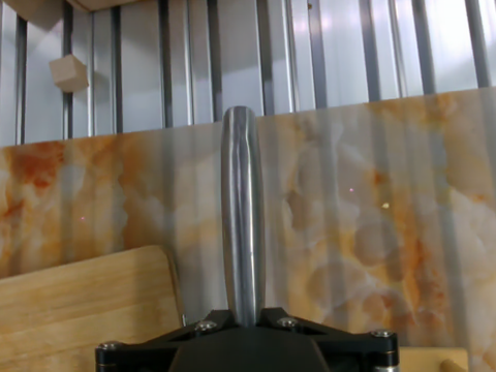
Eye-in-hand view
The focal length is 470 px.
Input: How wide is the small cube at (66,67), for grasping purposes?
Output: 2.5 cm
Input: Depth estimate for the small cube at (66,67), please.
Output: 36.0 cm
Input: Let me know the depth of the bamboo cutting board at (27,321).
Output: 33.2 cm
